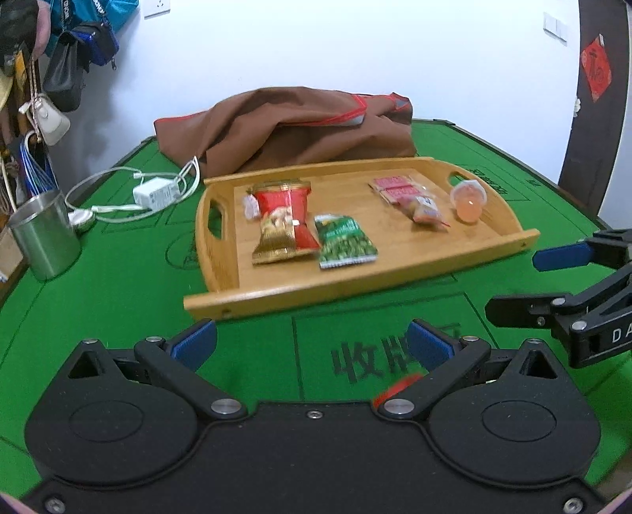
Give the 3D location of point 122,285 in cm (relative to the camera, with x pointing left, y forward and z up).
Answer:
(20.1, 26.0, -3.7)

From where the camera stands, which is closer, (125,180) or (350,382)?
(350,382)

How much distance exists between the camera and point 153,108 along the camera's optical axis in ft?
2.431

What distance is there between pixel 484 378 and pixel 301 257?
21.1cm

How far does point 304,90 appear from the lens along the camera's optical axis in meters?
0.437

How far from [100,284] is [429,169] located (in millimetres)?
487

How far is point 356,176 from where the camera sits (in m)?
0.430

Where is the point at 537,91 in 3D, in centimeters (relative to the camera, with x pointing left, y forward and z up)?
(-90.7, 80.4, 64.3)

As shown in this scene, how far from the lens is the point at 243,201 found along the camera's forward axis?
346mm

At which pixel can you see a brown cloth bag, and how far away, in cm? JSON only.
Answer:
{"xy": [292, 126], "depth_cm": 40.6}

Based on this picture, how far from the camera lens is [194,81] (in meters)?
0.721

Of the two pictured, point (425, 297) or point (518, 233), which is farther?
point (518, 233)

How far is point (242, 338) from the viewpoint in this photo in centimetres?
21.3

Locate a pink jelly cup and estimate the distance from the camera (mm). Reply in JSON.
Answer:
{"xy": [469, 199], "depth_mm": 314}

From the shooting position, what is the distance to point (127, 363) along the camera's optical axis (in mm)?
80

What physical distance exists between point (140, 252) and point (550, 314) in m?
0.380

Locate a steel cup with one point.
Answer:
[43,233]

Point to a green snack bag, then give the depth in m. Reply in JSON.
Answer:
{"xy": [343, 241], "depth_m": 0.258}

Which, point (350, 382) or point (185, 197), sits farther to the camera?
point (185, 197)

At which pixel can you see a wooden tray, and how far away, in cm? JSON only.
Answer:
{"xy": [394, 273], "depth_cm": 23.8}

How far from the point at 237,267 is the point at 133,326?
113 millimetres

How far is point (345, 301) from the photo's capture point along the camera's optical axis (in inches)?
9.57
